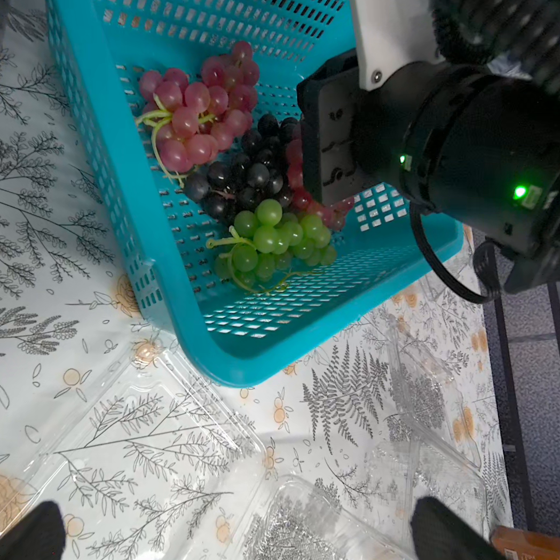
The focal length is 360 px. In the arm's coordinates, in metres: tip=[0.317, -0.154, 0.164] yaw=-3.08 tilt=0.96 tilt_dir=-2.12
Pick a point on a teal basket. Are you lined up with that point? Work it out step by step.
Teal basket: pixel (244, 324)
Where the gripper would land if lowered vertically: (69, 462)
Offset right in the image ≈ 0.073 m
Offset up in the image ≈ 0.074 m
Image right, in the arm's axes = (cos(yaw), sin(yaw)) = (cos(-3.08), sin(-3.08)) = (-0.998, -0.062)
Image up, in the arm's axes = (-sin(yaw), cos(yaw)) = (0.062, -0.998)
Move = offset right * image right + offset up * image up = 0.073 * (-0.998, -0.062) + 0.074 * (0.062, -0.998) = (-0.068, -0.078) m
Goal = tip + move = (0.317, -0.154) + (-0.068, -0.078) = (0.249, -0.232) m
Distance to move = sqrt((-0.068)^2 + (-0.078)^2) = 0.103 m
Lined up (within 0.02 m)? 0.103 >= 0.02, so no
